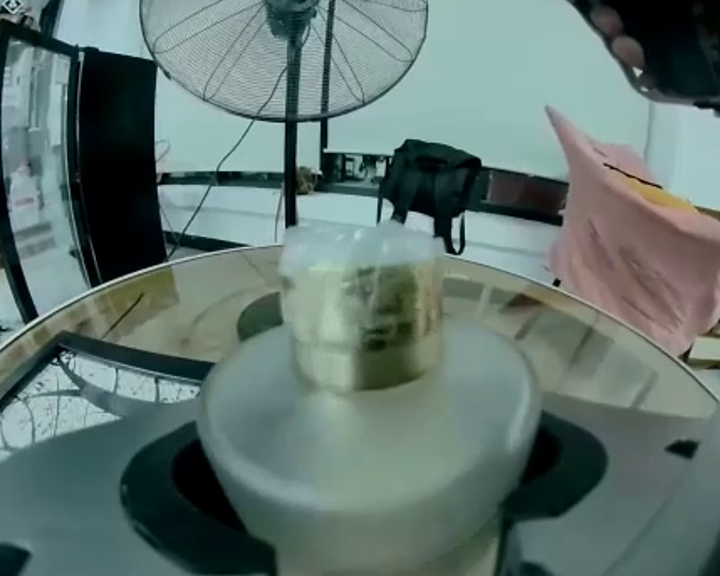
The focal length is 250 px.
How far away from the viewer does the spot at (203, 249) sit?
164 cm.
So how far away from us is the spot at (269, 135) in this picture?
About 138 cm.
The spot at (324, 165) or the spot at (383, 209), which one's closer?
The spot at (383, 209), by the look of it.
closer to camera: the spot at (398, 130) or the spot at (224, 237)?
Looks like the spot at (398, 130).
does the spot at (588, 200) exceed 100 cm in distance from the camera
No
